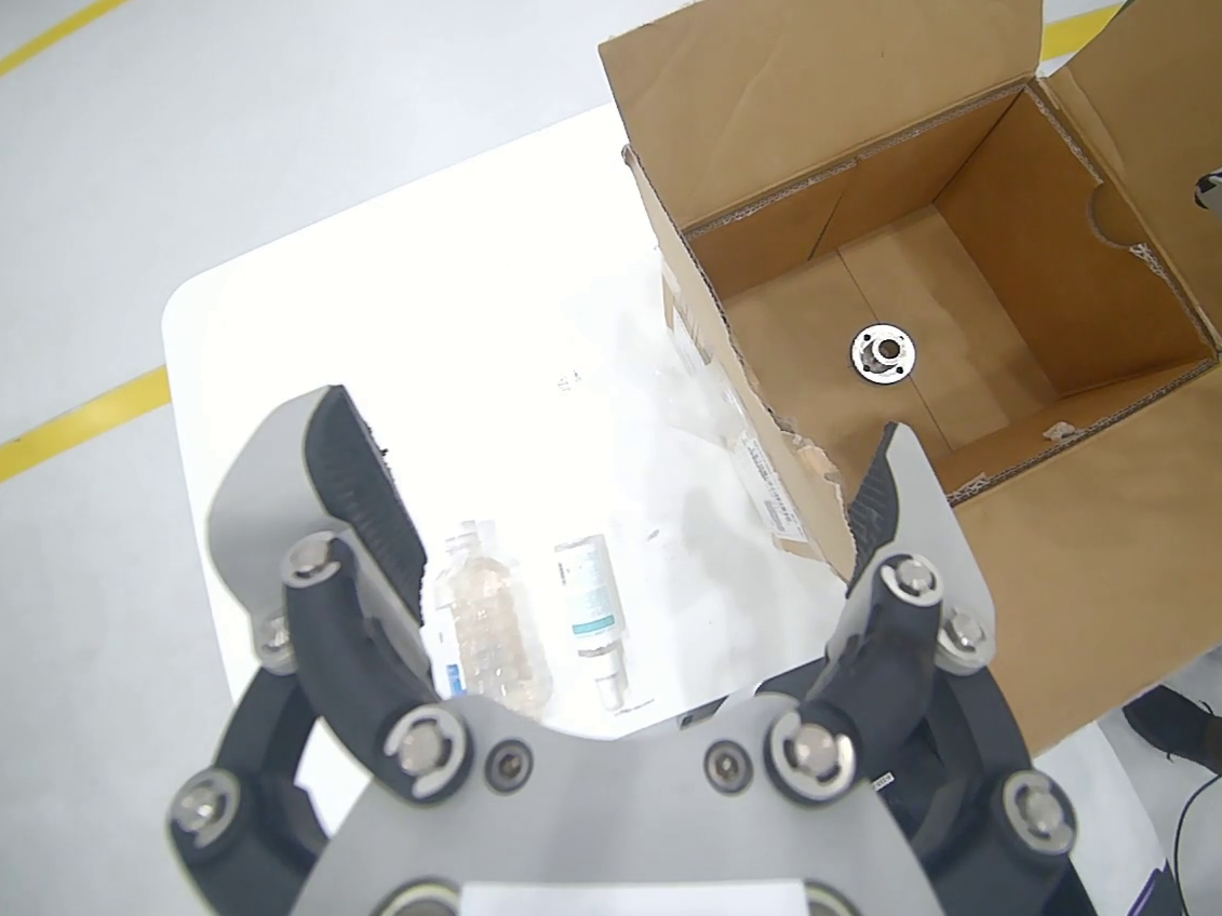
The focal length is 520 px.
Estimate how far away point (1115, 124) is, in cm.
32.8
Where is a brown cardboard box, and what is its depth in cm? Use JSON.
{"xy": [847, 146], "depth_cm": 35.1}
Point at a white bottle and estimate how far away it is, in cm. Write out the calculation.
Pixel: (583, 562)
Edge pixels: (578, 540), (616, 710)
Size in the image = √((616 - 578)² + (710 - 540)²) = 174 px
Real size ≈ 14.4 cm
Depth = focal length · real size / size in the image = 520 · 14.4 / 174 = 43.0 cm
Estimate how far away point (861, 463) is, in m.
0.46
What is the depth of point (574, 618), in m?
0.43
